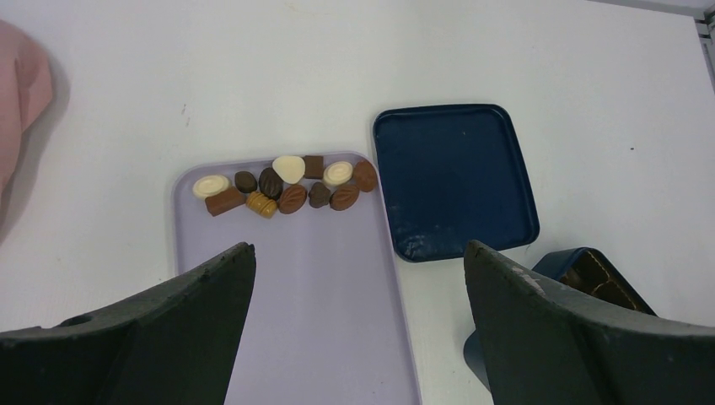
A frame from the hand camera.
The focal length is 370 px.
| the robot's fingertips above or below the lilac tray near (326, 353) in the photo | above |
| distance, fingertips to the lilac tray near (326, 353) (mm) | 261 |
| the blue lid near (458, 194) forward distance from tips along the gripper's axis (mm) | 208 |
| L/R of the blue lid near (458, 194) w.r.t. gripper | right |
